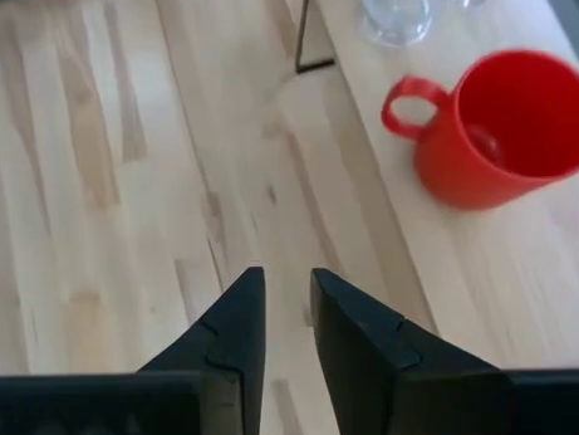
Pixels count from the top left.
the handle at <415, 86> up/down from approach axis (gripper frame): Up by 0.041 m
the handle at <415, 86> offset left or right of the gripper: Right by 0.090 m
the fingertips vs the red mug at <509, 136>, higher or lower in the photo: Lower
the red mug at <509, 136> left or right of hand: Right
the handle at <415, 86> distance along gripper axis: 0.179 m
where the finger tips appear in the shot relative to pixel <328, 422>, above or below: Above
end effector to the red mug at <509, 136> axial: 0.206 m
